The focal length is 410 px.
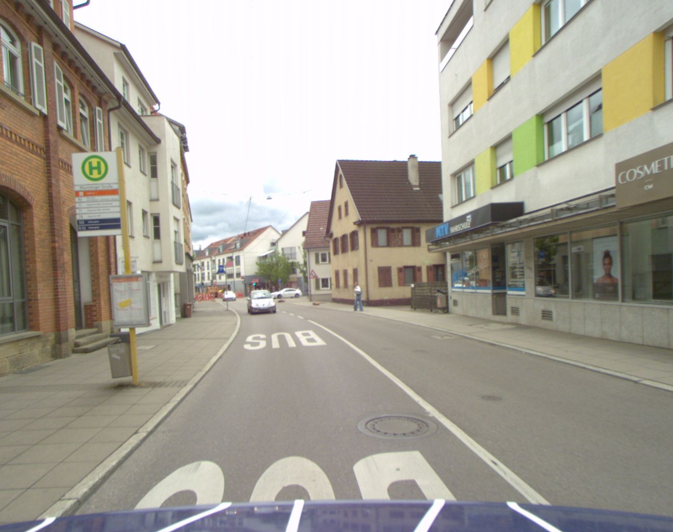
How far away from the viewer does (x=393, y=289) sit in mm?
29144

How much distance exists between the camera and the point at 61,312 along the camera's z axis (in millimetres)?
9523

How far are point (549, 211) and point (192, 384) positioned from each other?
8810 mm

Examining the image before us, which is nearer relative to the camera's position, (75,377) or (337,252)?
(75,377)

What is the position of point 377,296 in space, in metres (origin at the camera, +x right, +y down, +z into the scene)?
(2.64, 2.17, 28.80)

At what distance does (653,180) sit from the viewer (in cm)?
708

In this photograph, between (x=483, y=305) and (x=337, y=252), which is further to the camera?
(x=337, y=252)

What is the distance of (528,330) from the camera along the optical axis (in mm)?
12238

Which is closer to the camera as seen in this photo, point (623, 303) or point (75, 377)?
point (75, 377)

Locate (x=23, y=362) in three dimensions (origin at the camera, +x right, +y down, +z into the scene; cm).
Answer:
(-664, 203, 810)

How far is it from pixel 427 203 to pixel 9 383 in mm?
27672

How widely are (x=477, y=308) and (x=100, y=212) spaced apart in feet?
45.3

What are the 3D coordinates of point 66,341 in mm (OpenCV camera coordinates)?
(-6839, 1905, 9777)

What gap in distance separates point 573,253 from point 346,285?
22.6m

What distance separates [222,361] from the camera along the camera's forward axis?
978 centimetres

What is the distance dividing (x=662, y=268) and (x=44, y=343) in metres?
32.7

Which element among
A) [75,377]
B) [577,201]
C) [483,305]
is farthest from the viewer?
[483,305]

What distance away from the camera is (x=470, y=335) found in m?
12.1

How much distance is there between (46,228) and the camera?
30.9 ft

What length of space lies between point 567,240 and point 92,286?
13954mm

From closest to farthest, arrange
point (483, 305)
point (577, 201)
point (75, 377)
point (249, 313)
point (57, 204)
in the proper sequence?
point (75, 377) < point (57, 204) < point (577, 201) < point (483, 305) < point (249, 313)

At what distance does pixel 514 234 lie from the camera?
11681mm

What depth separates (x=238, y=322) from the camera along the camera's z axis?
22.1 meters
